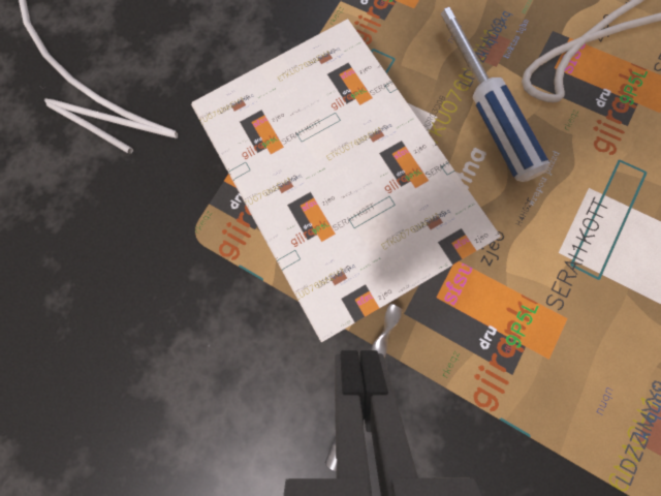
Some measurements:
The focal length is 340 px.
how about the book located at 341,178, is it farther than 10cm from the camera
Write 1 for yes and 0 for no.
1
Please tell me the depth of the screwdriver located at 501,113 as seen from the camera. Give it in centimetres.
22.0cm
Estimate how far the book located at 341,178 lies from pixel 600,219 in the physical scene. Give it in centimetres.
17.7cm
i need the depth for pixel 569,14
Give it in centimetres.
25.5cm
From the camera's point of view, is pixel 600,219 more than 10cm away? Write 1 for yes and 0 for no.
1
Give the depth of pixel 600,223 relative to the camera. Give it in centimetres.
22.4cm
